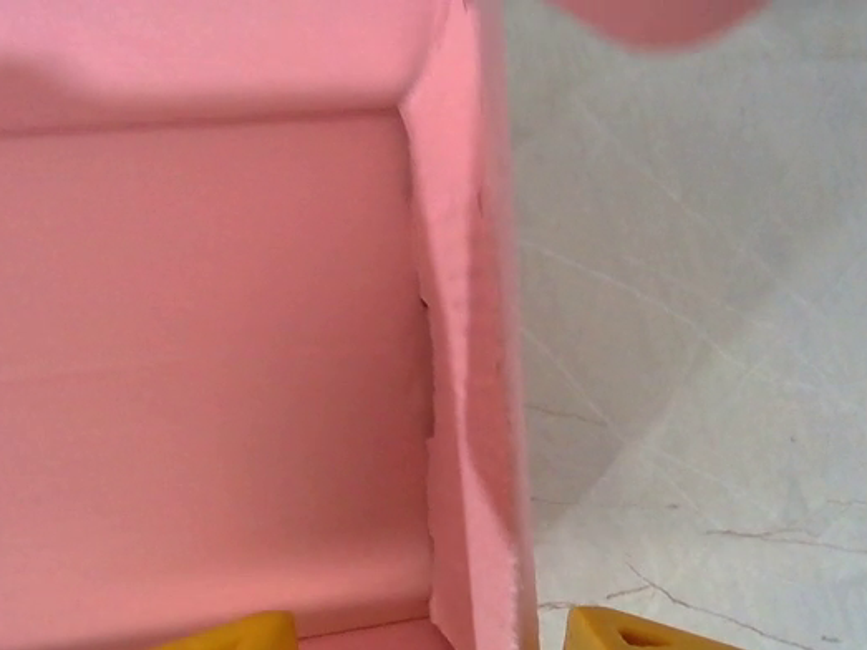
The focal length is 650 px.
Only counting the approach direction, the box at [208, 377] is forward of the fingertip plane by 4.6 cm.
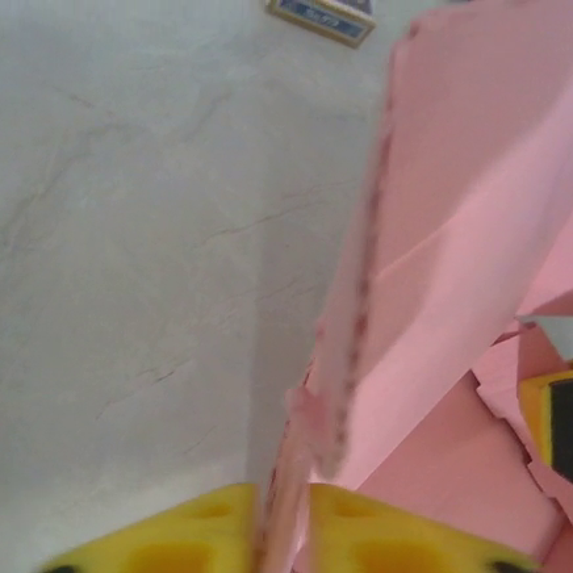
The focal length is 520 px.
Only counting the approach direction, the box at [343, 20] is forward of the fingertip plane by 24.6 cm.
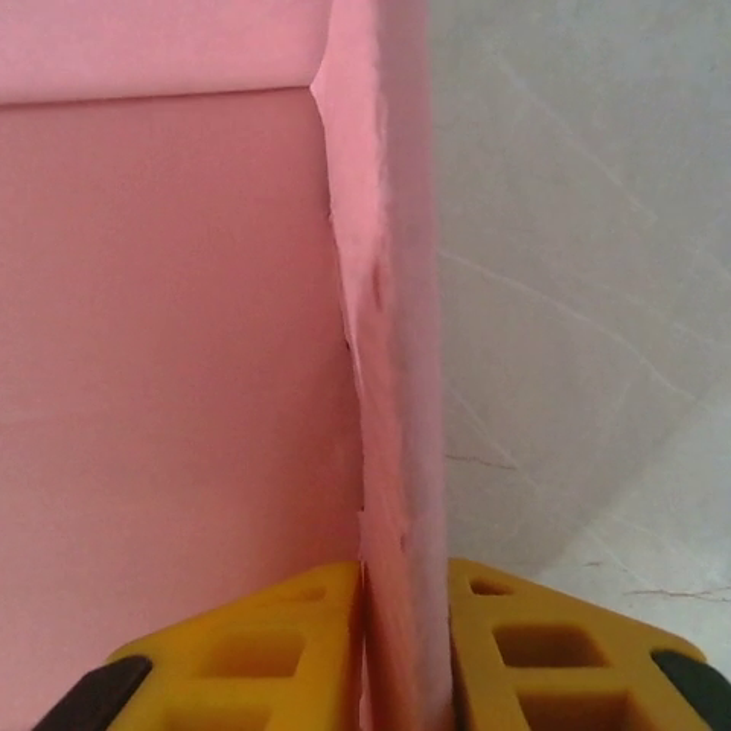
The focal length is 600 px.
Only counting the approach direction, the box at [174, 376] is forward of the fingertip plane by 1.0 cm.
